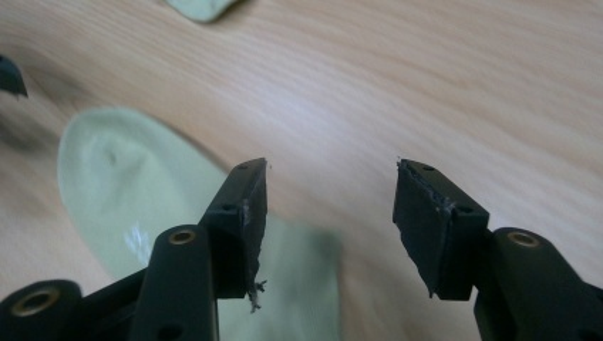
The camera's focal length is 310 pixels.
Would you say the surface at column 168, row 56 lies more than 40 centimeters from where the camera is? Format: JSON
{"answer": false}
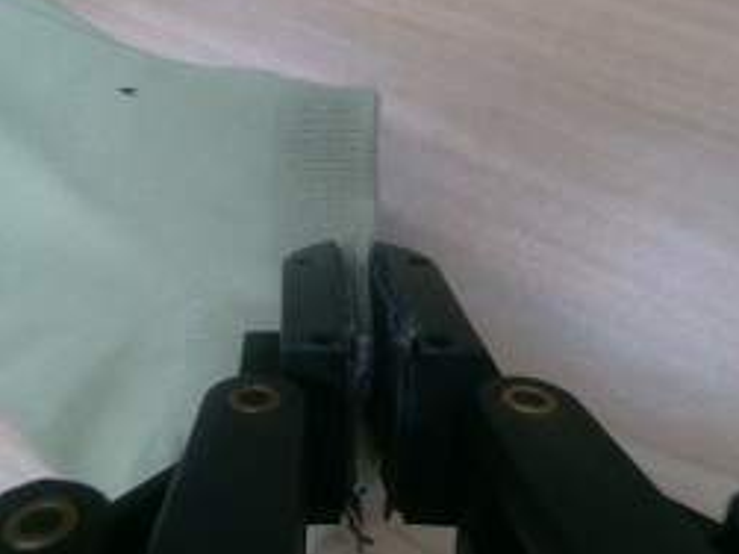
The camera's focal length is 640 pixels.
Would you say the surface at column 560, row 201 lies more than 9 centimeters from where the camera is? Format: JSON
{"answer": true}
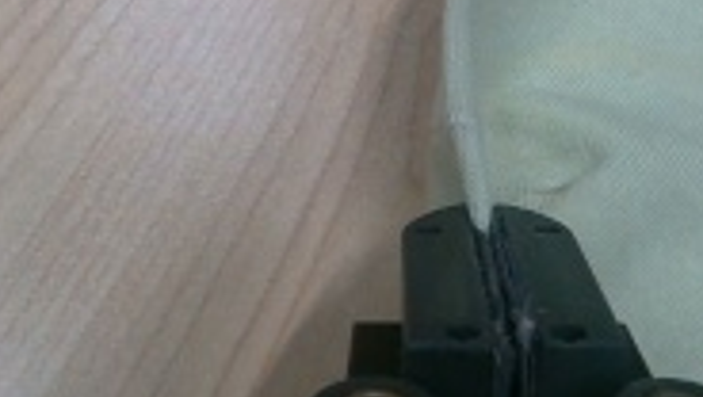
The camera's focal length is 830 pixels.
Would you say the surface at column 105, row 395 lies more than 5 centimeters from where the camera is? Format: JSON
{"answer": true}
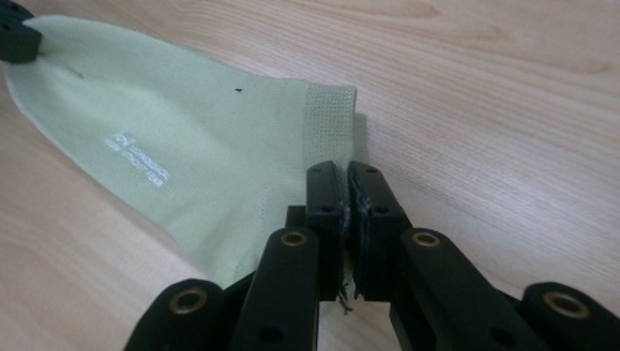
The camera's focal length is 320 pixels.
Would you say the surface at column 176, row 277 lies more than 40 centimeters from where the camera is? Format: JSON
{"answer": false}
